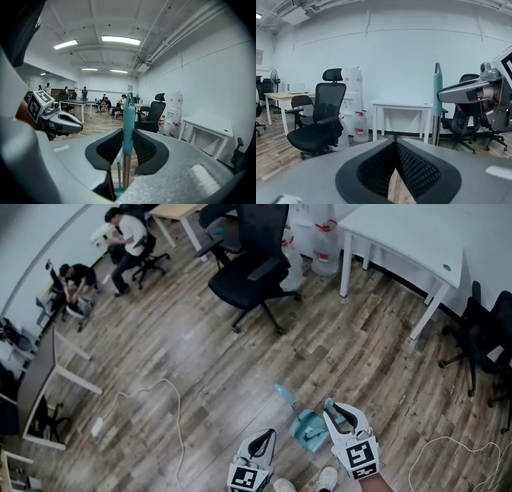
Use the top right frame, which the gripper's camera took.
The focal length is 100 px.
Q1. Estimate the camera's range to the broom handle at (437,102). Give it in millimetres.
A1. Approx. 201 mm.

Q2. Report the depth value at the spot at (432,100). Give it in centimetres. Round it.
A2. Approx. 182 cm.

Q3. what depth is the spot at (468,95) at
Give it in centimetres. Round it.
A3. Approx. 15 cm.

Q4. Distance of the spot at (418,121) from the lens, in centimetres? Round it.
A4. Approx. 194 cm.

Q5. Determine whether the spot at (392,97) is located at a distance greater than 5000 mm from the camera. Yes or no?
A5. No.

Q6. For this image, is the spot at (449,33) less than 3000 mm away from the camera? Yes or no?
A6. Yes.

